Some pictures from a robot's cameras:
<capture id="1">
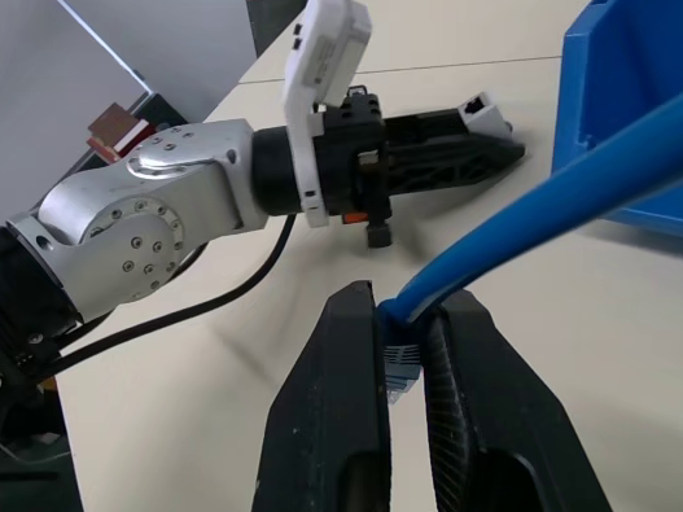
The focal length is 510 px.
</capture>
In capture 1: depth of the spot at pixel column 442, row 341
About 7.3 cm
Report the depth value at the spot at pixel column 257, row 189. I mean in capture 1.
About 27.2 cm
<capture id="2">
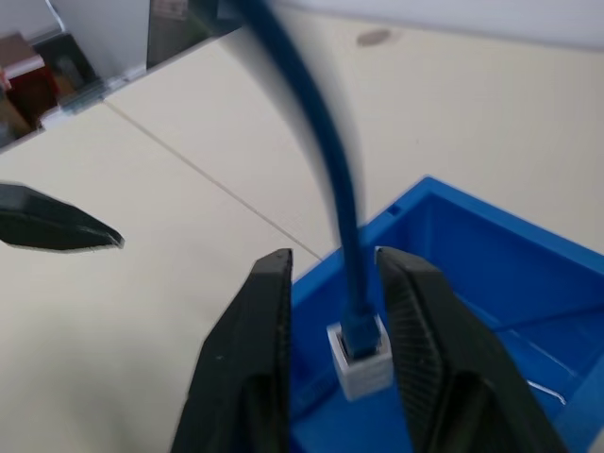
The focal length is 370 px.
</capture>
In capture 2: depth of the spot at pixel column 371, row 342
About 10.2 cm
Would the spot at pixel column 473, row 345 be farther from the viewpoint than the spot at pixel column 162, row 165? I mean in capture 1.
No
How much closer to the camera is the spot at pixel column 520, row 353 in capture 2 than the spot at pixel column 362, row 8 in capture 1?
3.2 cm
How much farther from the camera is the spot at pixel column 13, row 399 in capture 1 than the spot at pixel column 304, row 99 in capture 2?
16.8 cm
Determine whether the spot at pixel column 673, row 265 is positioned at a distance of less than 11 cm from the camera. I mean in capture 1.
No
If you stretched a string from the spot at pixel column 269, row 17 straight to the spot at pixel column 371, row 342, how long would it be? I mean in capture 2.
About 8.2 cm
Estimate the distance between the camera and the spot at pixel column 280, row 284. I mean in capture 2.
About 7.7 cm
